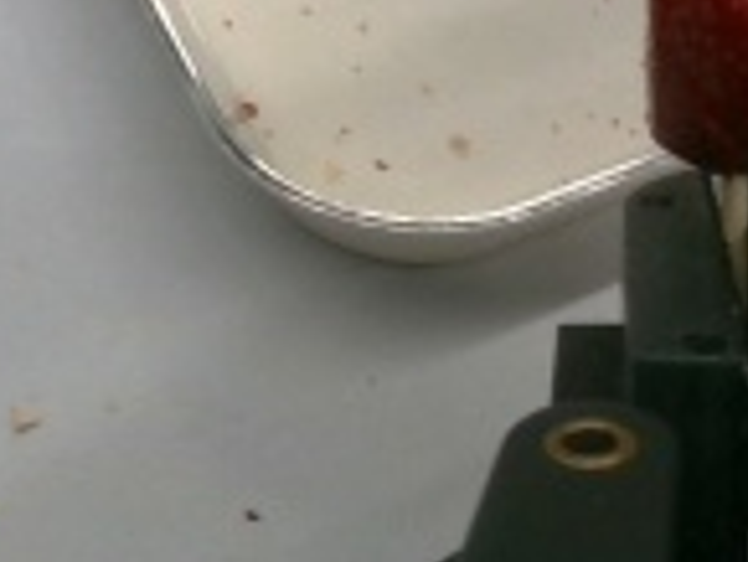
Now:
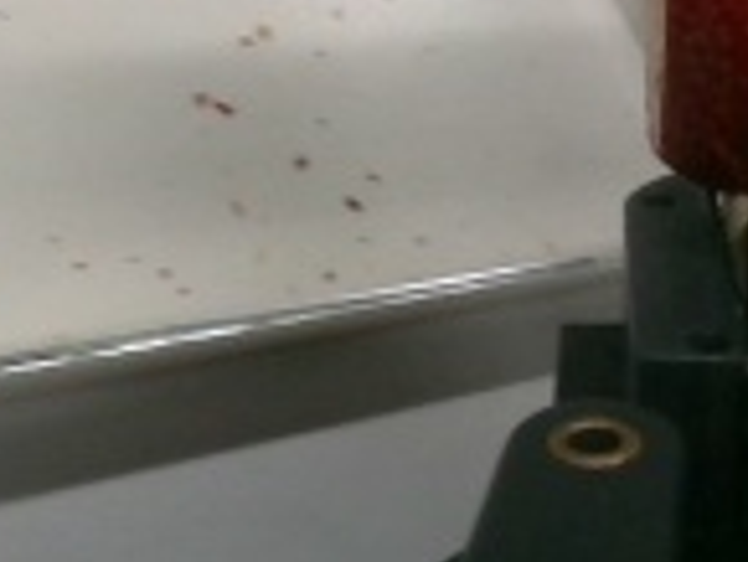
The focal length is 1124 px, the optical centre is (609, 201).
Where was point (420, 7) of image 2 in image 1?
out of view
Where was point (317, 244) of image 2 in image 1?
hidden
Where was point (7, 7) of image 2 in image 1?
out of view
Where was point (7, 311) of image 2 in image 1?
[520, 168]
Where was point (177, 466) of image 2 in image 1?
hidden
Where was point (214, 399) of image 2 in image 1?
hidden
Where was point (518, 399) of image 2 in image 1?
out of view
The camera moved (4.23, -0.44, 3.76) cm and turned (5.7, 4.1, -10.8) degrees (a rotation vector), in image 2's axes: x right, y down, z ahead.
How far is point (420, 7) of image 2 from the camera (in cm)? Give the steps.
Match in image 1: out of view, so can't triangulate
Depth ~ 17.9 cm
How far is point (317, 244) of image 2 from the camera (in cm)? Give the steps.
Match in image 1: hidden, so can't triangulate
Depth ~ 14.5 cm
